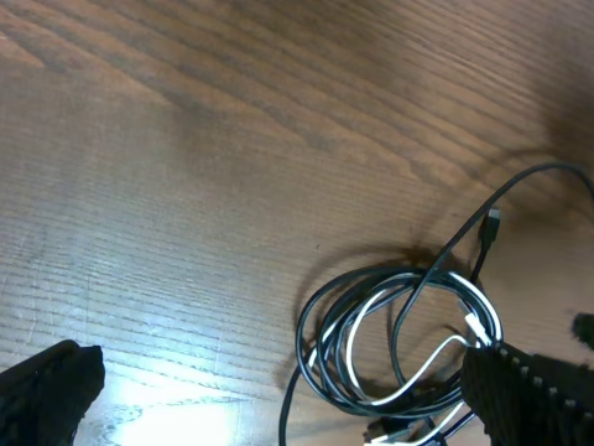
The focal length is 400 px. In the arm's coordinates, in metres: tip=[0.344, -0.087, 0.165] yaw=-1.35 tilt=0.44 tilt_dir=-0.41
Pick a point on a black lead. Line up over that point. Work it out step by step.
Black lead: at (556, 166)
Where the gripper would land: (211, 246)
Offset right in the picture ≈ 0.272 m
Offset up in the picture ≈ 0.058 m
Picture right, in the arm's axes = (cos(yaw), sin(yaw)) = (cos(-1.35), sin(-1.35)) = (0.219, -0.976)
Picture up, in the arm's axes = (-sin(yaw), cos(yaw)) = (0.976, 0.219)
Move = offset right * picture right + offset up * picture up = 0.272 * (0.219, -0.976) + 0.058 * (0.976, 0.219) = (0.116, -0.253) m
Goal = tip + move = (0.344, -0.087) + (0.116, -0.253) = (0.460, -0.340) m
Length of the move = sqrt(0.116^2 + (-0.253)^2) = 0.278 m
Already lined up (within 0.02 m)? 0.278 >= 0.02, so no
